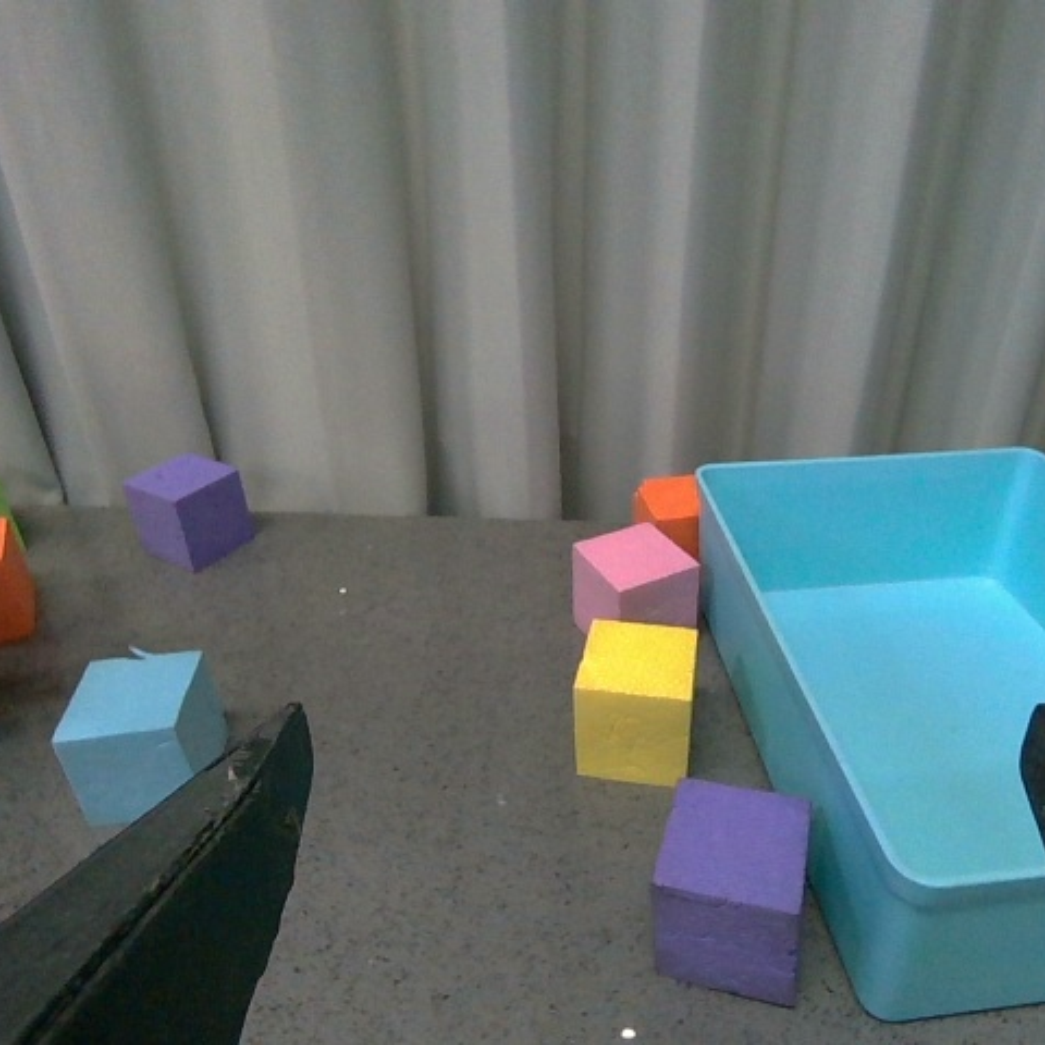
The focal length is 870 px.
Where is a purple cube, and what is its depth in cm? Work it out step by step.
Pixel: (734, 854)
Opposite edges: (720, 988), (736, 787)
Apparent size = √((736 − 720)² + (988 − 787)²) = 202 px
True size ≈ 7.9 cm
Distance = focal length × true size ÷ apparent size = 870 × 7.9 ÷ 202 = 34.0 cm
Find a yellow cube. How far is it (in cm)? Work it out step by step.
Pixel: (632, 695)
Opposite edges: (626, 780), (638, 623)
Apparent size = √((638 − 626)² + (780 − 623)²) = 157 px
True size ≈ 8.1 cm
Distance = focal length × true size ÷ apparent size = 870 × 8.1 ÷ 157 = 44.9 cm
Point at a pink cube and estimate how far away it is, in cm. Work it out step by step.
Pixel: (632, 575)
Opposite edges: (574, 578), (698, 573)
Apparent size = √((698 − 574)² + (578 − 573)²) = 124 px
True size ≈ 7.6 cm
Distance = focal length × true size ÷ apparent size = 870 × 7.6 ÷ 124 = 53.3 cm
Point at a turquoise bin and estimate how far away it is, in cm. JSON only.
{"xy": [898, 604], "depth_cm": 58.3}
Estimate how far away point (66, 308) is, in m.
0.612
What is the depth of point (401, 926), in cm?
38.1
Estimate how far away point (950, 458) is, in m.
0.567
